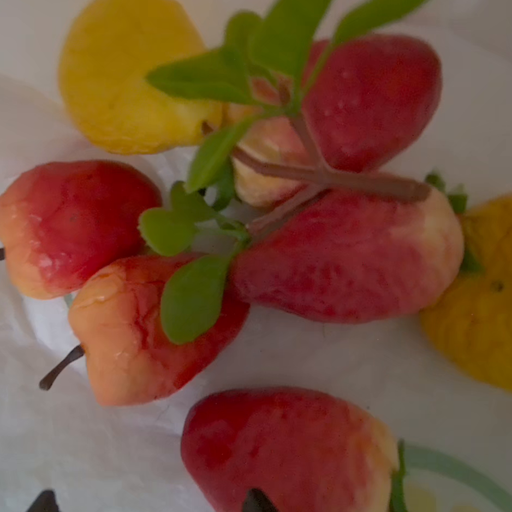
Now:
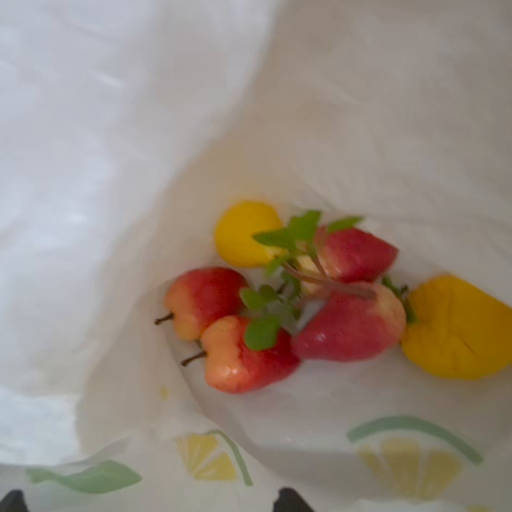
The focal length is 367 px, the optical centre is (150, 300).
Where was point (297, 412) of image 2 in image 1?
hidden
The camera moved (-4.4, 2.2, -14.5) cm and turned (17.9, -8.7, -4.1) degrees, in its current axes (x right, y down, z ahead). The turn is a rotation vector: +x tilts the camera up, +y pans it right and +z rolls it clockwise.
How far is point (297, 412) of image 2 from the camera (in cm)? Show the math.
In image 1: hidden, so can't triangulate
Estimated depth ≈ 27.0 cm
